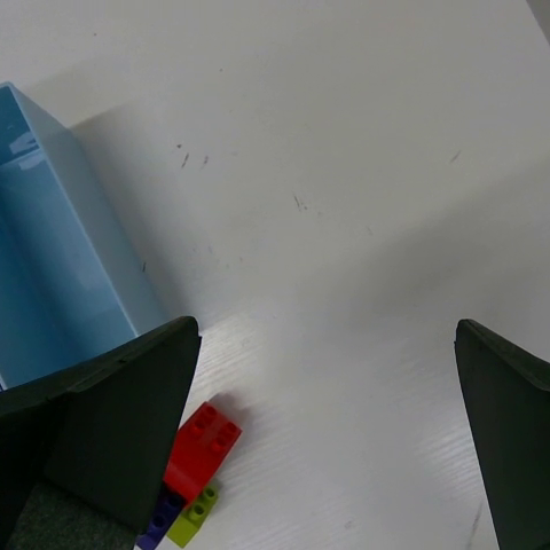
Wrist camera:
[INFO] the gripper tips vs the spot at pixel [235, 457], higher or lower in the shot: Higher
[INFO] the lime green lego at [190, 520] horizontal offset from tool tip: Left: 8.6 centimeters
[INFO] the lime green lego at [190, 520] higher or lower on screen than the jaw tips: Lower
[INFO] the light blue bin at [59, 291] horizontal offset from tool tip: Left: 18.6 centimeters
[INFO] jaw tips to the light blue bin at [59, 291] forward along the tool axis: 10.1 centimeters
